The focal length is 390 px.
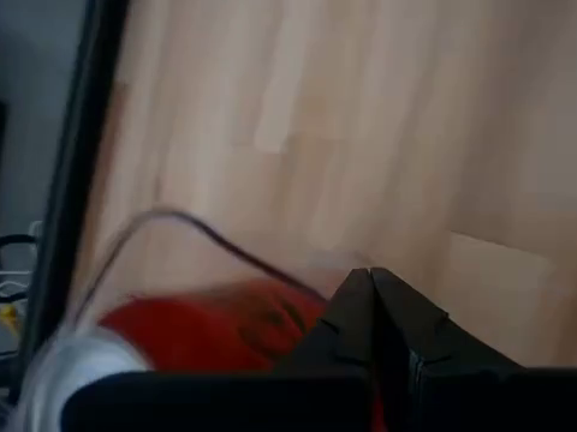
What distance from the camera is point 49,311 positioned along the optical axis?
303 mm

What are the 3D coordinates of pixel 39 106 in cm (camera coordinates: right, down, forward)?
(-115.2, -51.1, 193.1)

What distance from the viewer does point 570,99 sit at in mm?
149

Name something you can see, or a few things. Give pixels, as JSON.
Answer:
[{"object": "blurred red can", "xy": [200, 334]}]

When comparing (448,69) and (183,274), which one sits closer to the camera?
(448,69)

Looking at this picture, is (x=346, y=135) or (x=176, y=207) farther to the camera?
(x=176, y=207)

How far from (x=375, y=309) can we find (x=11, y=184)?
2352 mm

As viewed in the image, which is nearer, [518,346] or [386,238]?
[518,346]

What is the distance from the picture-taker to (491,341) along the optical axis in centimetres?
16.0

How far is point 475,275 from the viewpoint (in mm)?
165

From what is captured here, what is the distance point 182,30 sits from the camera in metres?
0.265

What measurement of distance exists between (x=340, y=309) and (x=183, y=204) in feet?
0.643

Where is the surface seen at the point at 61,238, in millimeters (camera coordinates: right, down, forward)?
(-163, 16, 298)

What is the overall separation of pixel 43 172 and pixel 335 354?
2142 mm

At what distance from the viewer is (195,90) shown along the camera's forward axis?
0.840ft

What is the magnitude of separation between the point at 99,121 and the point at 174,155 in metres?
0.078

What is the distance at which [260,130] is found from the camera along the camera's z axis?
0.229 metres

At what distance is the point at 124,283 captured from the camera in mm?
281
